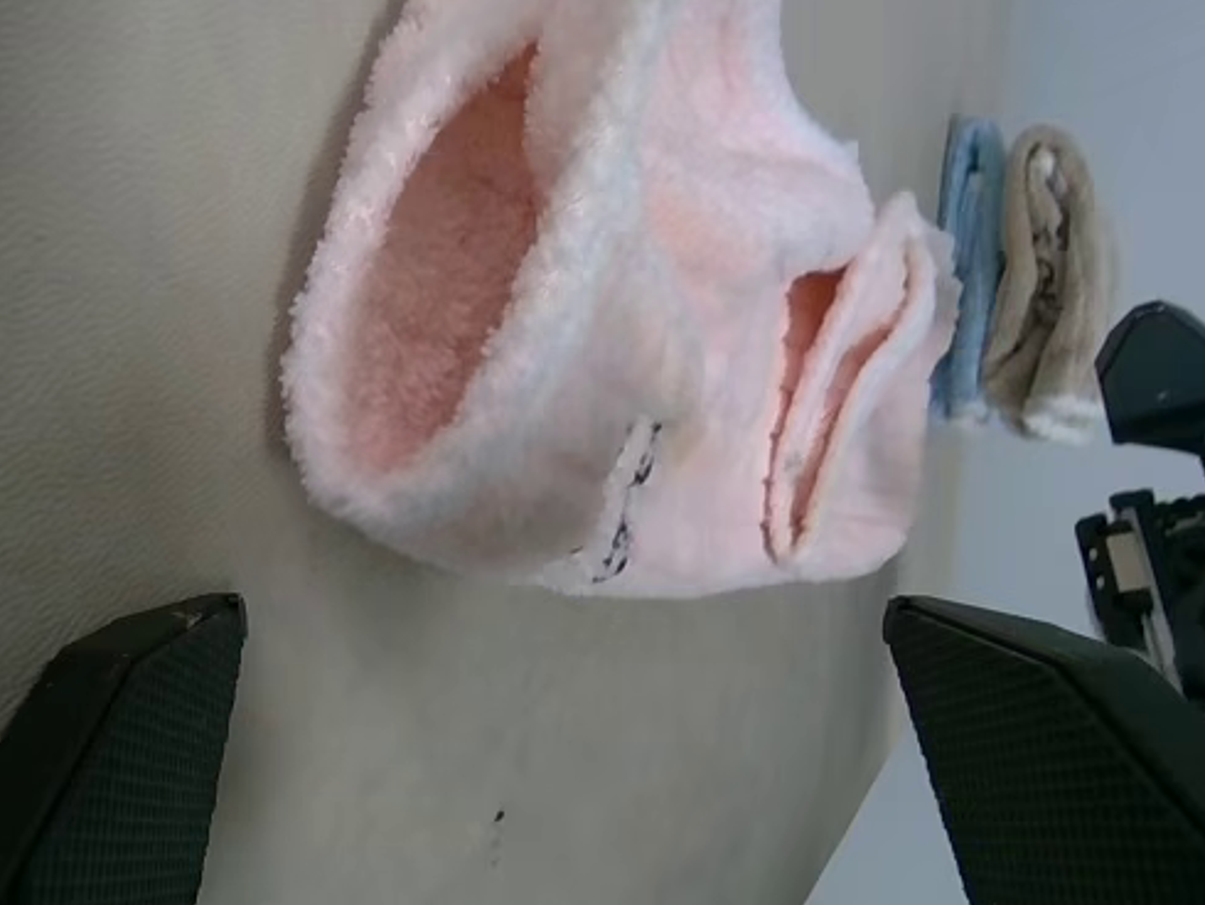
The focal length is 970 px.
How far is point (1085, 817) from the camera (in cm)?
6.9
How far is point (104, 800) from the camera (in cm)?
6.7
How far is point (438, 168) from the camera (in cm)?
9.4
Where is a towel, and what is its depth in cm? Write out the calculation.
Position in the image: (1058, 288)
Opposite edges: (1039, 437), (1068, 136)
Size in the image = √((1068 - 1039)² + (437 - 136)²) = 302 px
Real size ≈ 14.8 cm
Depth = focal length · real size / size in the image = 970 · 14.8 / 302 = 47.5 cm
